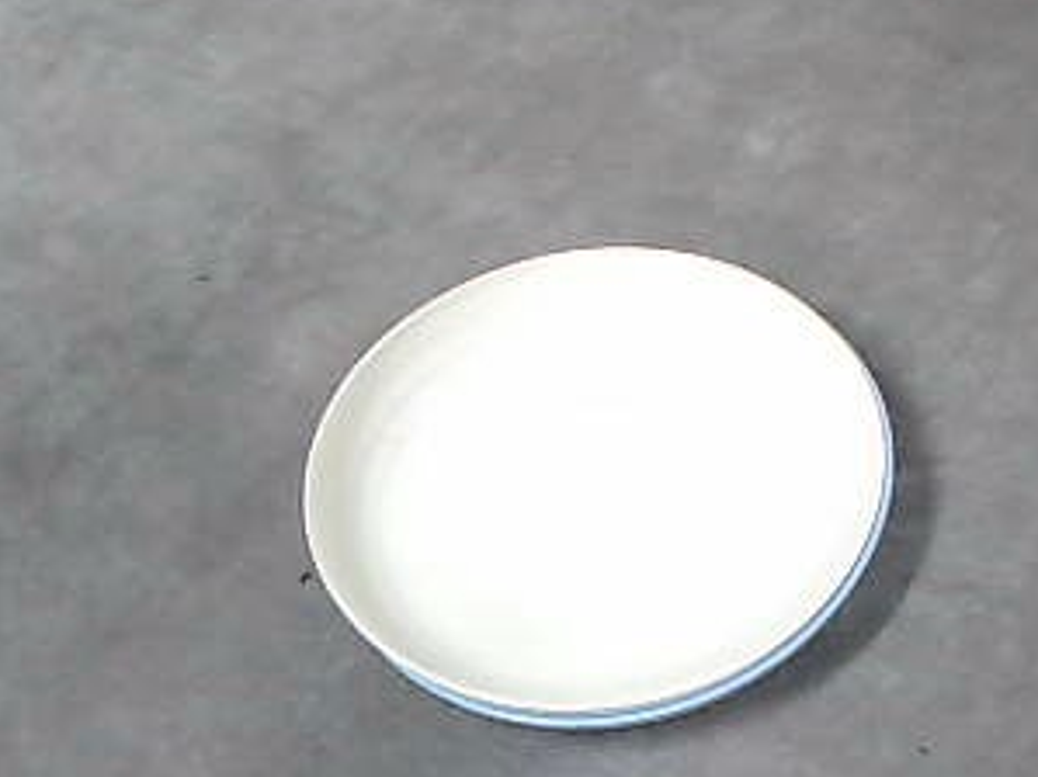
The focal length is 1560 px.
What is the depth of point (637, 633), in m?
0.514
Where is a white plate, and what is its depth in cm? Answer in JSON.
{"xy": [602, 473], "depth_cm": 55.8}
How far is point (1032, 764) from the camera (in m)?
0.469
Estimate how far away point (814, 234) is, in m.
0.621
